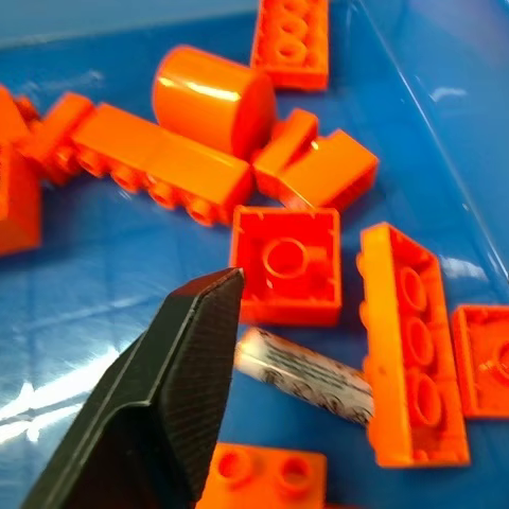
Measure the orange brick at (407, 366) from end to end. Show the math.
Real size ≈ 6.4 cm
Endpoints: (389, 225), (421, 466)
Apparent size = sqrt((421 - 389)^2 + (466 - 225)^2) = 243 px
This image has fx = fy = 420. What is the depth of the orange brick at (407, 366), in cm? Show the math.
Depth = focal length * real size / apparent size = 420 * 6.4 / 243 = 11.1 cm
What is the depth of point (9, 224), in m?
0.124
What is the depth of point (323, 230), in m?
0.128
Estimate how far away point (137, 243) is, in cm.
13.8
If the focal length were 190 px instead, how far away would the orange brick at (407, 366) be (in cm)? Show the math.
Depth = focal length * real size / apparent size = 190 * 6.4 / 243 = 5.0 cm
